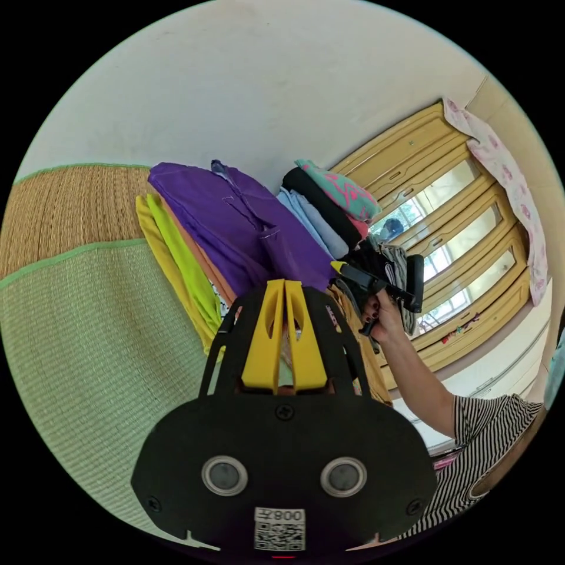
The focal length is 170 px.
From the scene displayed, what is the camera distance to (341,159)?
0.776m

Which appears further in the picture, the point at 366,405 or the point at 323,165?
the point at 323,165

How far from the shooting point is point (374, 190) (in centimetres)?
72.9

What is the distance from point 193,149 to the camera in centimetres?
33.1

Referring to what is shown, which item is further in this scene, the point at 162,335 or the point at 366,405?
the point at 162,335

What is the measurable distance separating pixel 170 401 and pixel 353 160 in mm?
1164

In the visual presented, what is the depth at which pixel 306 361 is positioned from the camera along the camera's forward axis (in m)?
0.070

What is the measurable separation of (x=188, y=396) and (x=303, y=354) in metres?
0.195

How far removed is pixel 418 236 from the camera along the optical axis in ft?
2.372

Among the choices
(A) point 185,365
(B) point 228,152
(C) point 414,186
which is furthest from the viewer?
(C) point 414,186

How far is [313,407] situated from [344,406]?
11mm

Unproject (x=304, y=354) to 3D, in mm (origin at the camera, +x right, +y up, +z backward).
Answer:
(10, -31, -73)

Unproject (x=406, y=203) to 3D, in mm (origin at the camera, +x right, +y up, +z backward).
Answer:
(693, 467, -706)

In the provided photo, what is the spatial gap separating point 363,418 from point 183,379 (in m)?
0.219

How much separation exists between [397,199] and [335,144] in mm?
444

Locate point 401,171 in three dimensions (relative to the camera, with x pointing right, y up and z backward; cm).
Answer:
(64.2, 62.8, -62.8)

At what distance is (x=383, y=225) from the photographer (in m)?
0.804

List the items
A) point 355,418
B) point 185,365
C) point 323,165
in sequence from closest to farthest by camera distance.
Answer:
1. point 355,418
2. point 185,365
3. point 323,165

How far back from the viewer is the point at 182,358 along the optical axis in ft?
0.611

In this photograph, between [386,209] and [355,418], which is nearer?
[355,418]

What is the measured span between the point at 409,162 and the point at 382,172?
0.612 feet

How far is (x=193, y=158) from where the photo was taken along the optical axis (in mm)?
357

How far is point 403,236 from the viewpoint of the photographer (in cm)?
76.5
